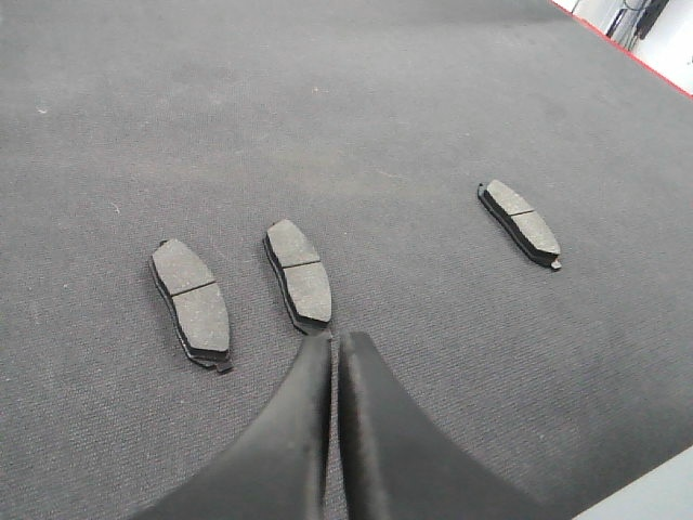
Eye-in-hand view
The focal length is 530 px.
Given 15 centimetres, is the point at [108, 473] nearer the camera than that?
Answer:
nope
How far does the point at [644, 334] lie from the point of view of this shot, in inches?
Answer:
17.9 inches
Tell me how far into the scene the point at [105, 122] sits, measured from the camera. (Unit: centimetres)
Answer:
49.0 centimetres
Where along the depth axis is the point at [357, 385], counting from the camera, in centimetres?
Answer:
9.7 centimetres
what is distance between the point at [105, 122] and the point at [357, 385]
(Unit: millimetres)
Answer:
466 millimetres
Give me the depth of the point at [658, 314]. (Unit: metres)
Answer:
0.475 metres
